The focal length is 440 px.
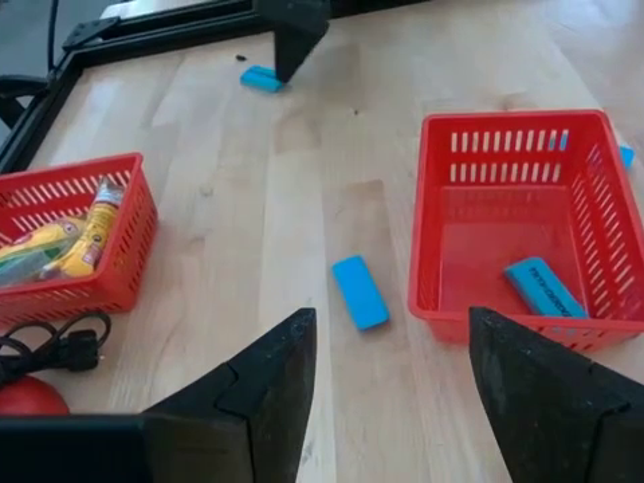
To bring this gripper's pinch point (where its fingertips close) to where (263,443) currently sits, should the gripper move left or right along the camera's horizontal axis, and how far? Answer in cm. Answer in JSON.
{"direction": "left", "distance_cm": 2.6}

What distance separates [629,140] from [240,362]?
36.2 centimetres

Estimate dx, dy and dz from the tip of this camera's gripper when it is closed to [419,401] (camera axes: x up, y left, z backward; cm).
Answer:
(-6.7, -3.6, -12.5)

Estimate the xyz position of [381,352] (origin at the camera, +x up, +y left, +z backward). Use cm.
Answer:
(-6.6, -3.6, -25.6)

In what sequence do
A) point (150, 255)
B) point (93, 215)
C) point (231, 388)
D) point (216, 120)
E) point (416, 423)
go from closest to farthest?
point (231, 388) < point (416, 423) < point (93, 215) < point (150, 255) < point (216, 120)

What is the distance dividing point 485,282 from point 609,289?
69 millimetres

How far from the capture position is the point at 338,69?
0.457 metres

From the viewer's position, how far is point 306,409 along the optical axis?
0.091m

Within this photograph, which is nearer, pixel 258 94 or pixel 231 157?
pixel 231 157

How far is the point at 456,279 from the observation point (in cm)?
27.3

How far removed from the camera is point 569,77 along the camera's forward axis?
1.234 ft

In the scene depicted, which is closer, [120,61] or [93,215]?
[93,215]

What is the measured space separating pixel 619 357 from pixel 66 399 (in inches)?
13.00

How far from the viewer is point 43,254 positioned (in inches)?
12.04

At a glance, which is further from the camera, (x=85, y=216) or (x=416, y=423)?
(x=85, y=216)

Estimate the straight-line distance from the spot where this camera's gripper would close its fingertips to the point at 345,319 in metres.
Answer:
0.169

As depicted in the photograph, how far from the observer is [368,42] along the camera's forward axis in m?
0.479

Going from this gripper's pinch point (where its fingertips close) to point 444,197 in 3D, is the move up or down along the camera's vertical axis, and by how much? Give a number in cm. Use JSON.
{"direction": "up", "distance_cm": 5.2}

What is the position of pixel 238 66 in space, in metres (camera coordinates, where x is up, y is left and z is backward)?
(0.198, 0.094, -0.500)

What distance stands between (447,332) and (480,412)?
45 mm

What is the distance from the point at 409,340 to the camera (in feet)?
0.842

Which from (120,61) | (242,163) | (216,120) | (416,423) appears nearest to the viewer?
(416,423)

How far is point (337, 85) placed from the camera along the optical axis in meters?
0.440

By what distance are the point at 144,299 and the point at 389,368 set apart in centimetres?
18.3

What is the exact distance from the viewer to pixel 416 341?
0.255 m

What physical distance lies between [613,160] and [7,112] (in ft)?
1.991

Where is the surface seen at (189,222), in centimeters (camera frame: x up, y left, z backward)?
(1.6, 10.6, -35.9)
